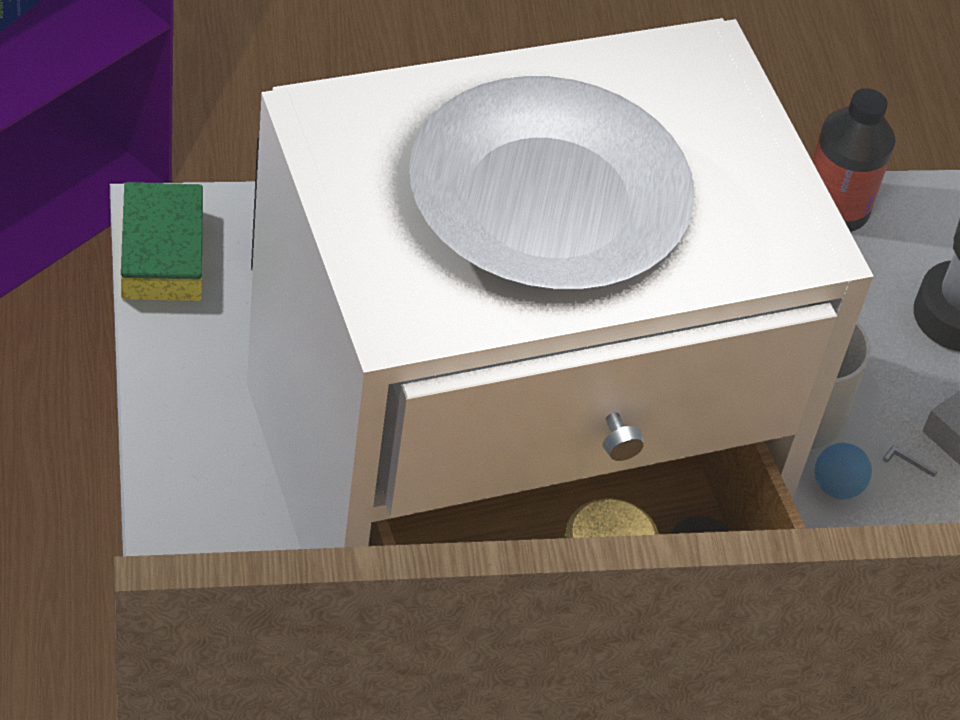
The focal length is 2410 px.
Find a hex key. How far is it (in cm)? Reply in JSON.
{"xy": [908, 459], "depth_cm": 191.9}
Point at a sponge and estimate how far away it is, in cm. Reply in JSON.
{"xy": [162, 241], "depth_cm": 193.7}
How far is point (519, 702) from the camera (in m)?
1.294
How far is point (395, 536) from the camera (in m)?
1.800
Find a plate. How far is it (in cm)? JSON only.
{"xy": [552, 182], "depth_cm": 161.6}
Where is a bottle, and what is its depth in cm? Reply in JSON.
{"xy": [855, 155], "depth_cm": 199.7}
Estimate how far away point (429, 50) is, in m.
3.454
